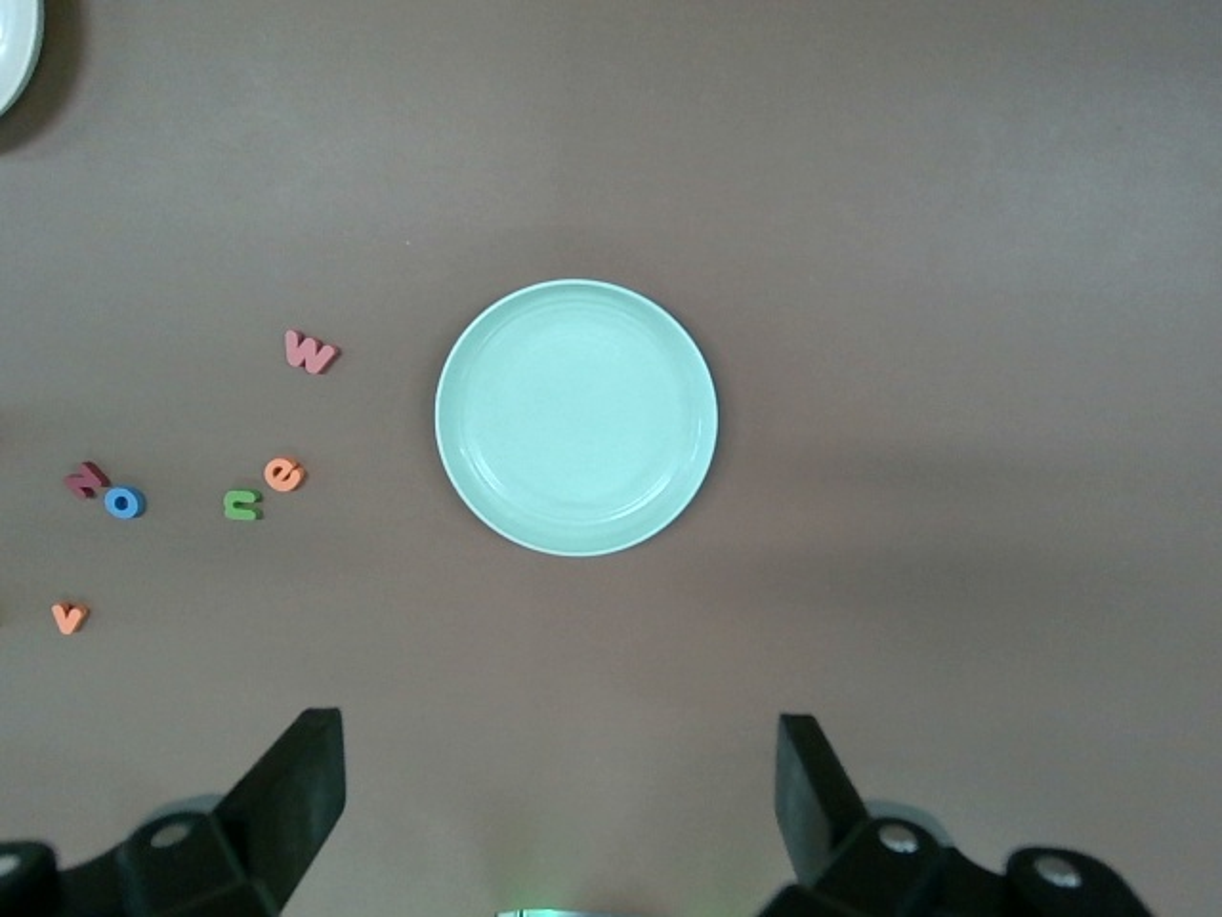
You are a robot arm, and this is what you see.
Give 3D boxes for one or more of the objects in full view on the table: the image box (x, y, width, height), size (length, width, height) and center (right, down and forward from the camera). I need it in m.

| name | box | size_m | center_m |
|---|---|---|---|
| turquoise plate | [435, 279, 283, 277] | [0.194, 0.194, 0.021] | [-0.025, -0.027, 0.535] |

